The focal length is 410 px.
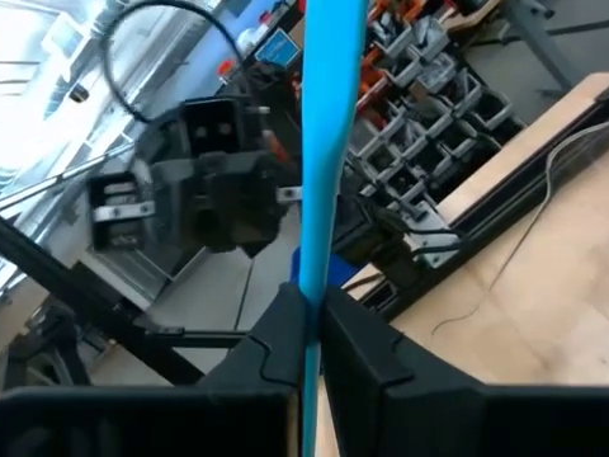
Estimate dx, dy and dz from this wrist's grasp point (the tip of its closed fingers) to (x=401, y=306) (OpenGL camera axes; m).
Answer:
(0.133, -0.090, -0.478)

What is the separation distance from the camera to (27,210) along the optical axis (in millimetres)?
4139

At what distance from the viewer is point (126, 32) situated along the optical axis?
412.0 cm

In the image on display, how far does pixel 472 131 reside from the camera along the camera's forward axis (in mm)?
2157

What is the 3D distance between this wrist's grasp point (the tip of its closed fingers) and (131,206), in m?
0.21

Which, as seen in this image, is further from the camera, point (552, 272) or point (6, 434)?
point (552, 272)

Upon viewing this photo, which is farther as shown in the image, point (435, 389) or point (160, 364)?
point (160, 364)

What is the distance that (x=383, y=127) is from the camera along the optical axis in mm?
2174

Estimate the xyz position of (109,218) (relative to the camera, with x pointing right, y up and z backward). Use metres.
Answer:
(-0.136, 0.007, -0.275)

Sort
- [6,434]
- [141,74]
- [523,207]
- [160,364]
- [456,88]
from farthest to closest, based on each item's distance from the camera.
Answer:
[141,74] > [456,88] > [160,364] > [523,207] > [6,434]

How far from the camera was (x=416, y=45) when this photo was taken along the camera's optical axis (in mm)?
2009

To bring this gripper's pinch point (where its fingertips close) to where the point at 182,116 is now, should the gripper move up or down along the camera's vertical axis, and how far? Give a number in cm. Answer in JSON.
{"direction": "up", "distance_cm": 10.1}

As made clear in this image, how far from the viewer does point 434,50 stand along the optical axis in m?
1.99

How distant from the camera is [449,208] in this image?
67.5 cm

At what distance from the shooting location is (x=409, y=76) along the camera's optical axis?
2040 mm

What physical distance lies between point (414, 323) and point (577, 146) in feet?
0.97

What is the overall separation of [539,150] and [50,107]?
14.912 ft

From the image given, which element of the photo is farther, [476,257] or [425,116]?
[425,116]

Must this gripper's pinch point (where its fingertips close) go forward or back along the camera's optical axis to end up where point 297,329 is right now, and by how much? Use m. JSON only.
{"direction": "back", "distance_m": 0.032}

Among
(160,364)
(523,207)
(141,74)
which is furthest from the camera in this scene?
(141,74)

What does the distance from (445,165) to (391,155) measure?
0.910ft

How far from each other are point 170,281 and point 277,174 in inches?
186.08

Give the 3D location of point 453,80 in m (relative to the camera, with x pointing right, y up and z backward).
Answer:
(0.724, 0.725, -2.084)

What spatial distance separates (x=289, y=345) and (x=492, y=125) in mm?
2361

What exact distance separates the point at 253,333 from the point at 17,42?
451.7cm

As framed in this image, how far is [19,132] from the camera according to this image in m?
3.84

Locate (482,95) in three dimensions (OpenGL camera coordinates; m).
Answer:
(0.893, 0.670, -2.158)
